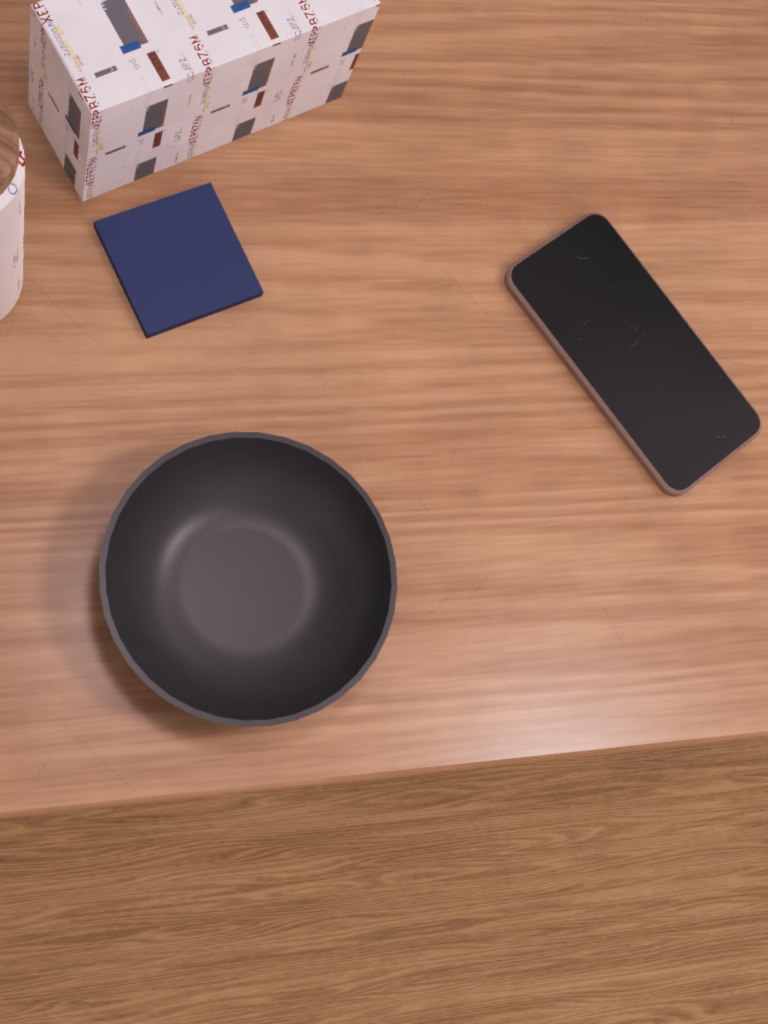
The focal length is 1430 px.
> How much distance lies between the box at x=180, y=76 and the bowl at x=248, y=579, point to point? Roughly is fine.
25 centimetres
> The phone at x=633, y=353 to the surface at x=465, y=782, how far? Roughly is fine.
70 centimetres
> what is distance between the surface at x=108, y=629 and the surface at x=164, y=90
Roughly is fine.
26 centimetres
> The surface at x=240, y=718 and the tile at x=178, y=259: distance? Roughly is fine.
24 centimetres
